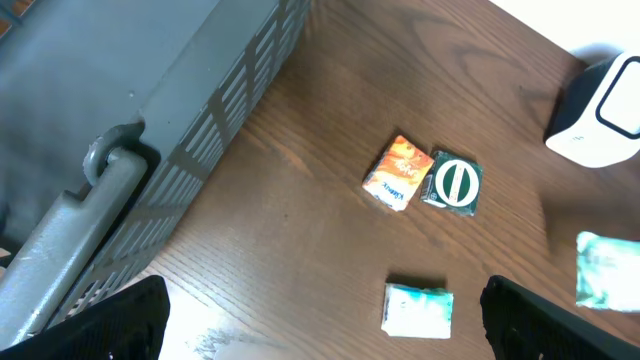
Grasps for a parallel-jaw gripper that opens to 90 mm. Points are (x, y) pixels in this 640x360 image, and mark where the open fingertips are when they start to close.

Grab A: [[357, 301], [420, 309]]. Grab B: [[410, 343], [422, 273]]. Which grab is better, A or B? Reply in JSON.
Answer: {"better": "B", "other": "finger_hits_object"}

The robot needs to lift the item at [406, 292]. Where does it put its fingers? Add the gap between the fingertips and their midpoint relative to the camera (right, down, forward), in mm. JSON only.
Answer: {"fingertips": [[409, 340], [413, 276]], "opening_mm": 72, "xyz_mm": [103, 148, 377]}

